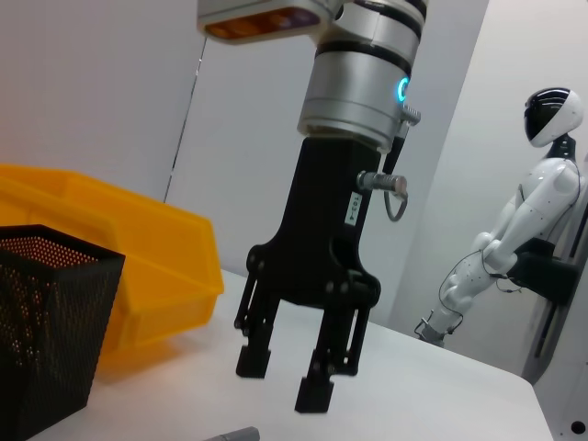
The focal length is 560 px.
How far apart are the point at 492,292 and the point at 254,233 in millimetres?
1856

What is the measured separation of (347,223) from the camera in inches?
13.33

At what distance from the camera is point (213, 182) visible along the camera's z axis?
0.902m

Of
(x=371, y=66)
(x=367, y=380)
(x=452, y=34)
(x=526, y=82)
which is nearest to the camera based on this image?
(x=371, y=66)

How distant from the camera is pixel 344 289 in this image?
32.8 cm

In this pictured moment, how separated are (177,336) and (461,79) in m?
0.548

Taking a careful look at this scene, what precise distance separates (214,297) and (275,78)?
1.465 ft

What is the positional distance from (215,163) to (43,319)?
23.79 inches

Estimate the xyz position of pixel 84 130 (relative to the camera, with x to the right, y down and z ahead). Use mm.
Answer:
(-248, -113, 688)

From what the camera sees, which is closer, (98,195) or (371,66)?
(371,66)

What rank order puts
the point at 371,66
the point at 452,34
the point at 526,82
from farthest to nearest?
the point at 526,82 → the point at 452,34 → the point at 371,66

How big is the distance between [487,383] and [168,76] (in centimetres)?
60.7

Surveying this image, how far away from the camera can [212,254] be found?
21.38 inches

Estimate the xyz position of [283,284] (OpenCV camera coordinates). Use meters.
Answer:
(-0.003, 0.038, 0.343)

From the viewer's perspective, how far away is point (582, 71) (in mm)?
2330

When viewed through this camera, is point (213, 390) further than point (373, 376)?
No

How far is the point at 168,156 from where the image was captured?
2.956 feet

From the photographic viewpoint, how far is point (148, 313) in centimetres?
43.7

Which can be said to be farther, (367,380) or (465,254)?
(465,254)

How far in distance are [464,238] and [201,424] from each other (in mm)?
2234

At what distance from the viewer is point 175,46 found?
830 millimetres

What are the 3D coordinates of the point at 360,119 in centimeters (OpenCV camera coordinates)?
(4.4, -6.2, 33.7)

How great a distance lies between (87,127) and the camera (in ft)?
2.272
